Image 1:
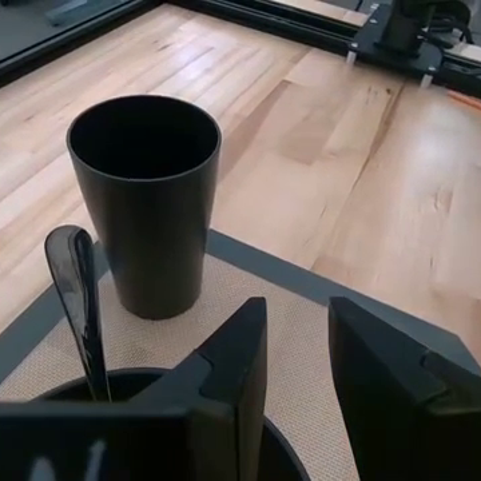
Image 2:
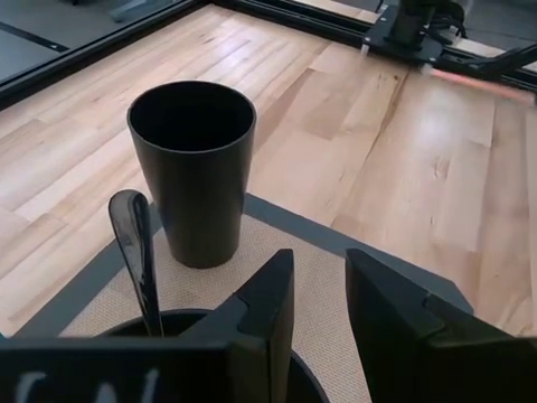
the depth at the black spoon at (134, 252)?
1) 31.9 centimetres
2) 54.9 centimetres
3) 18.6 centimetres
3) 18.6 centimetres

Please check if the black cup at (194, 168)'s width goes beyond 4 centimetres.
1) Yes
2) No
1) Yes

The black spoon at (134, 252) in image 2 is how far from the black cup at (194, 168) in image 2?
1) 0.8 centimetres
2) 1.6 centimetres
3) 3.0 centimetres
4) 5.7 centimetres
4) 5.7 centimetres

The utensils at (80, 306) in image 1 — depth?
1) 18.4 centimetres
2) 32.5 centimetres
1) 18.4 centimetres

